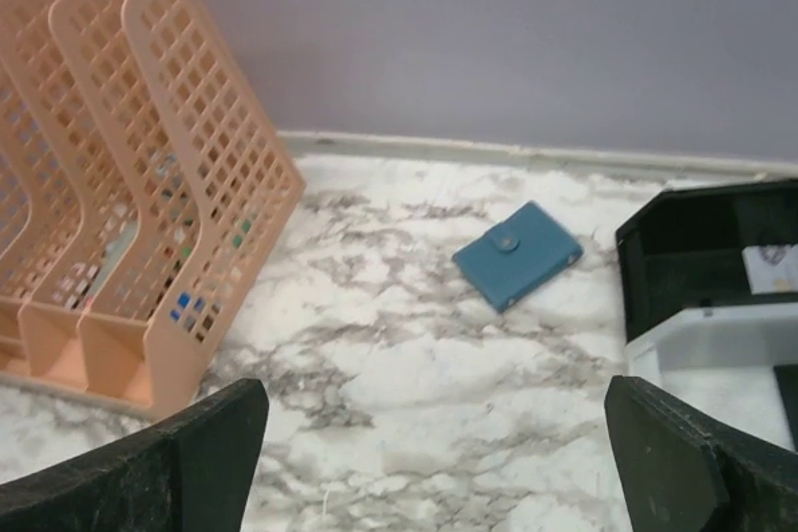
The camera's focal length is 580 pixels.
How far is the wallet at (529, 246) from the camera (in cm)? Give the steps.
Actual size: about 10.3 cm
Endpoints: (474, 285), (560, 226)
Apparent size = sqrt((560 - 474)^2 + (285 - 226)^2) = 104 px
Depth = focal length * actual size / apparent size = 580 * 10.3 / 104 = 57.4 cm
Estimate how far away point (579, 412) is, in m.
0.483
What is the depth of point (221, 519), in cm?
12.0
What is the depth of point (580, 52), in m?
0.553
